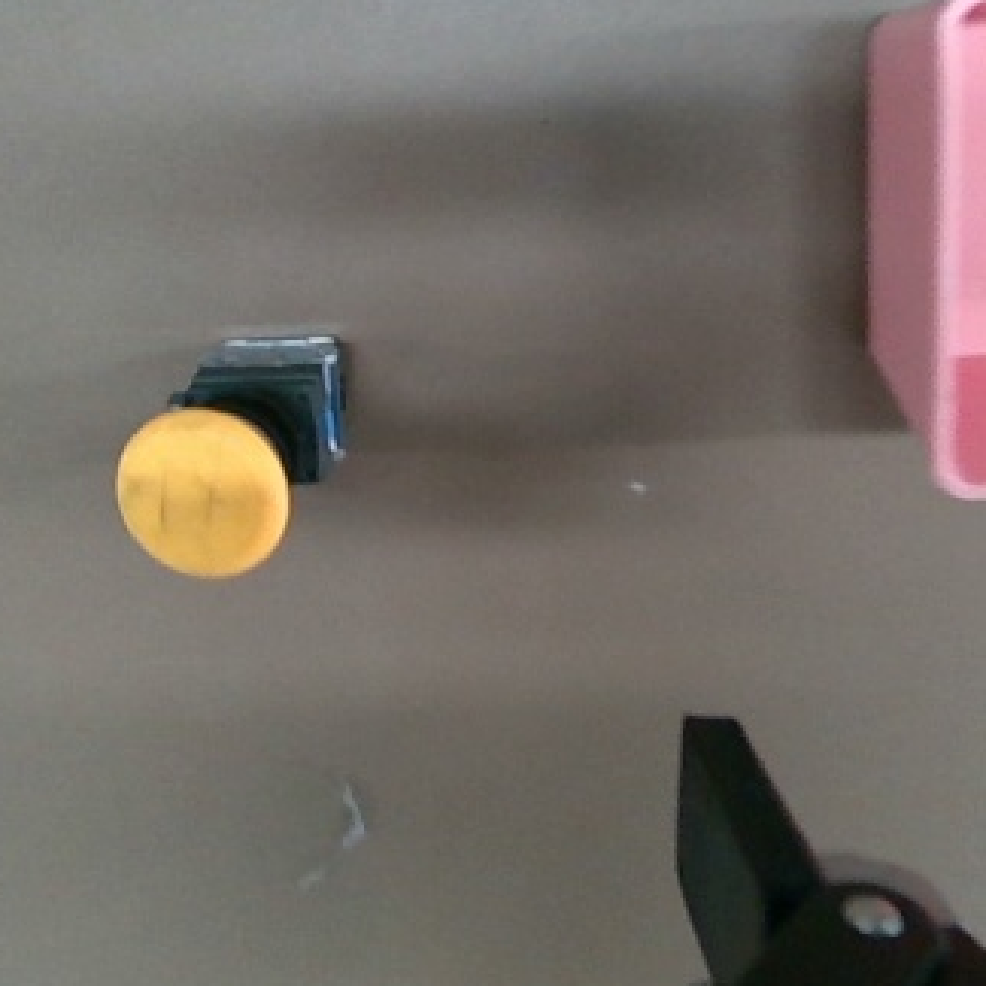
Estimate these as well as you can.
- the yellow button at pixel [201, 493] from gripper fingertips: 9.7 cm
